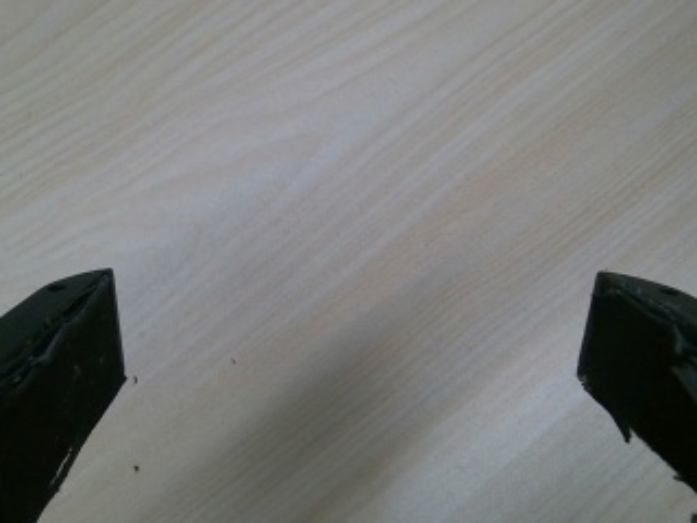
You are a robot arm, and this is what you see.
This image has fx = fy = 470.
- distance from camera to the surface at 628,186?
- 190mm
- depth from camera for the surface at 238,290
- 168mm
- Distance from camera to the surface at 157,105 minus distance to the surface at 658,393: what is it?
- 109mm
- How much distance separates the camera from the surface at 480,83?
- 198mm
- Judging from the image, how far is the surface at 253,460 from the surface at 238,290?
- 58mm
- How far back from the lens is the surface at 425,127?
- 191mm
